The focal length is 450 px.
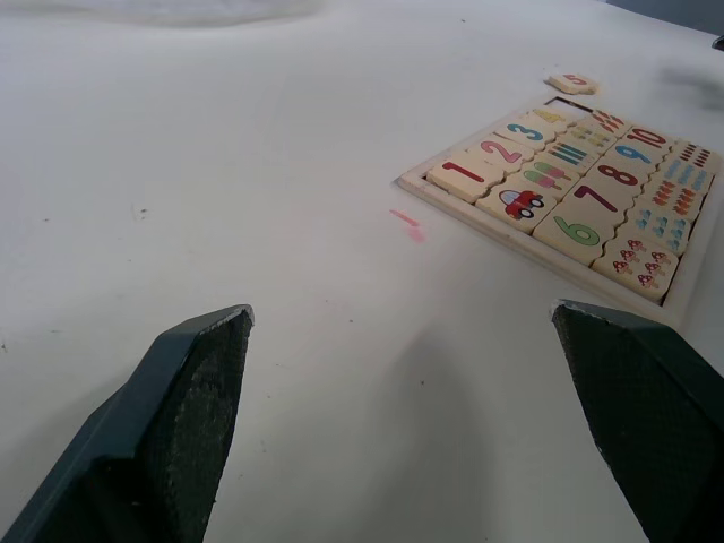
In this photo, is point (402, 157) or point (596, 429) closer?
point (596, 429)

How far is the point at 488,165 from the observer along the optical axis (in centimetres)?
22.7

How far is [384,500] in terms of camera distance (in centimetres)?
10.4

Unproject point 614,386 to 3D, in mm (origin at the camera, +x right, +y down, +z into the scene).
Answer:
(45, 21, 79)

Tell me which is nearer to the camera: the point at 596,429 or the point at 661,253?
the point at 596,429

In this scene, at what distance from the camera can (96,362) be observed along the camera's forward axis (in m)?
0.117

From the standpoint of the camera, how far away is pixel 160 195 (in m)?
0.173

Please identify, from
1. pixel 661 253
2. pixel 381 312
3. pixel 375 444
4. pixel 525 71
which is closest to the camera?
pixel 375 444

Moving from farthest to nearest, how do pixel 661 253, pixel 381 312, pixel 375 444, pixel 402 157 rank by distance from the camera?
pixel 402 157
pixel 661 253
pixel 381 312
pixel 375 444

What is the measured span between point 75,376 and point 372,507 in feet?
0.270

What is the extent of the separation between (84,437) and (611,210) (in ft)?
0.742

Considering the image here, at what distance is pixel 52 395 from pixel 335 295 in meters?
0.082

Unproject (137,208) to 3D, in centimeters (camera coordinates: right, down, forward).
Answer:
(-8.4, -2.4, 16.4)

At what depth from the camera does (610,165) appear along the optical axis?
24.9 cm

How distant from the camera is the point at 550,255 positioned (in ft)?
0.600

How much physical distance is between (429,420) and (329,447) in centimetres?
2.9

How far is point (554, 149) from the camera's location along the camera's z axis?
254 mm

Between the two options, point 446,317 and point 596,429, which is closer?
point 596,429

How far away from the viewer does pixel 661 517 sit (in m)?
0.067

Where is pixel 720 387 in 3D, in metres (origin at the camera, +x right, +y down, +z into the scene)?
(0.051, 0.017, 0.063)

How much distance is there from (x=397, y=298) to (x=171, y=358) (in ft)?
0.310

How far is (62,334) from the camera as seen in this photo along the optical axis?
121 mm
